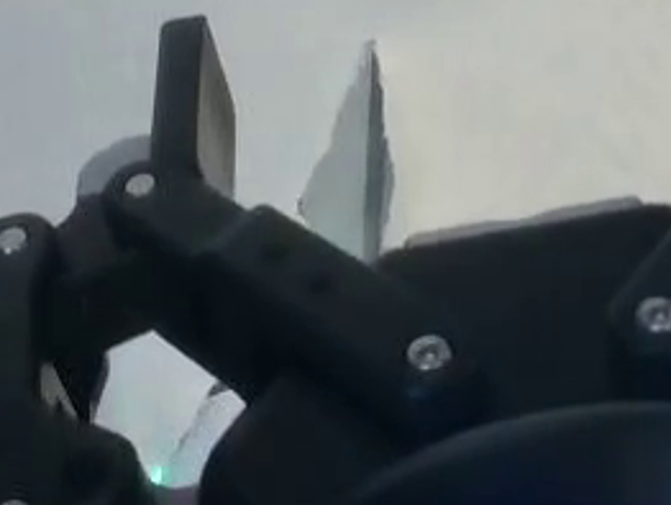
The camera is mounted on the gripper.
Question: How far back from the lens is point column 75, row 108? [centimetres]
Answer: 69.7 cm

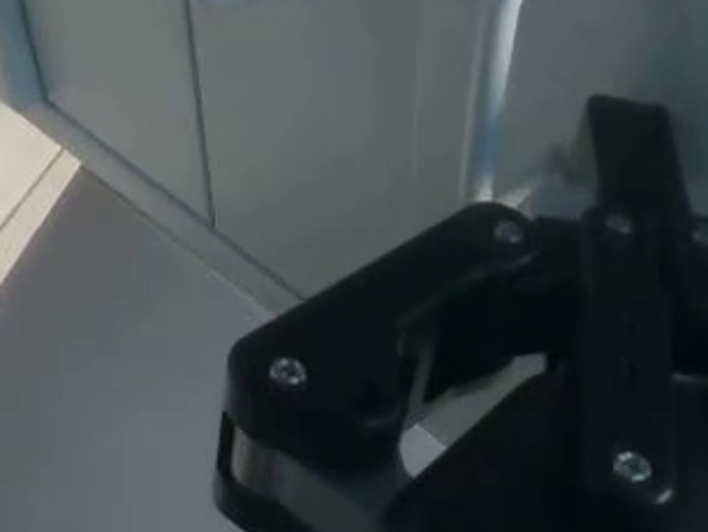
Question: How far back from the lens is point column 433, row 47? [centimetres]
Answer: 28.9 cm

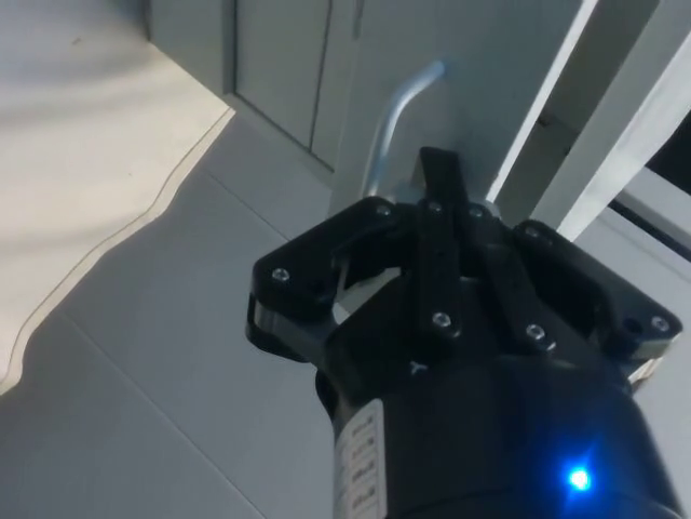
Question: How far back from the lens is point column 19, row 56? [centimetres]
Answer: 44.2 cm

